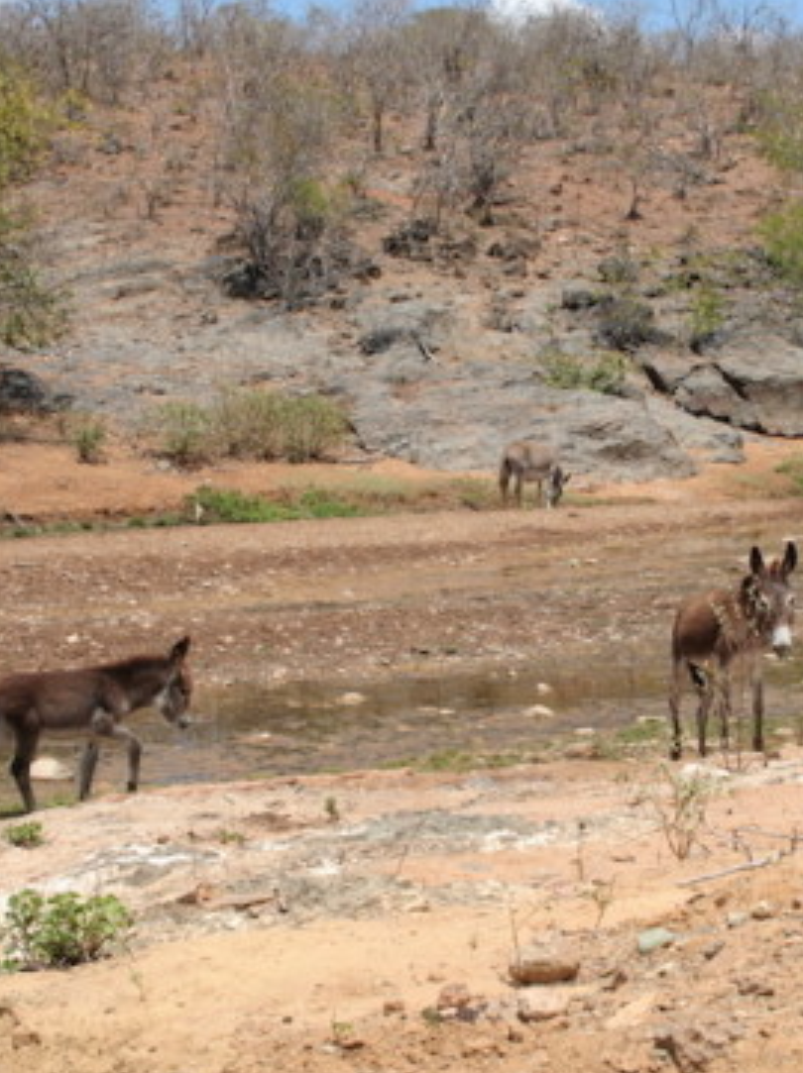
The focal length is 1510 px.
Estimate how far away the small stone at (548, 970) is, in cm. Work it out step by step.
Opposite edges: (507, 972), (580, 967)
Real size ≈ 31.0 cm
Size in the image = √((580 − 507)² + (972 − 967)²) = 73 px
Distance = focal length × real size ÷ size in the image = 1510 × 31.0 ÷ 73 = 641.2 cm
